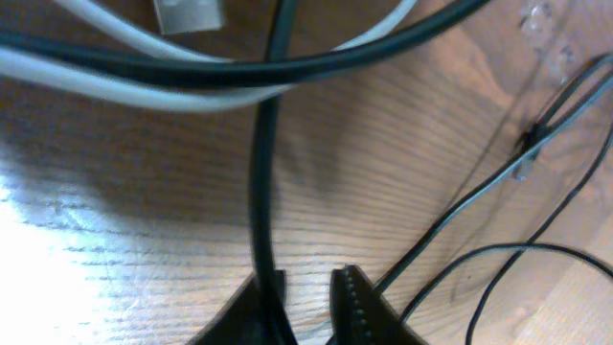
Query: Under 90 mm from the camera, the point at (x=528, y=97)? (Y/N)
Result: N
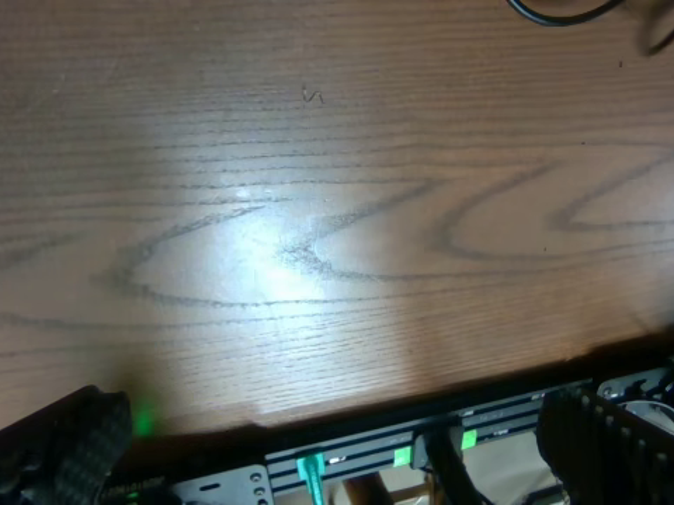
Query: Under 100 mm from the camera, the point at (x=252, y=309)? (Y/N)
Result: N
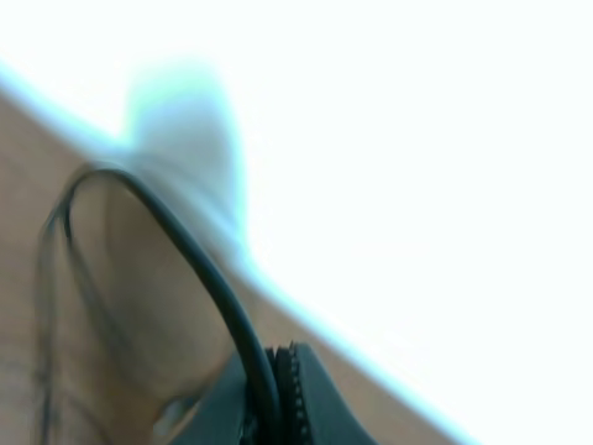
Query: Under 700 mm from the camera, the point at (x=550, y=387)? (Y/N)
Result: Y
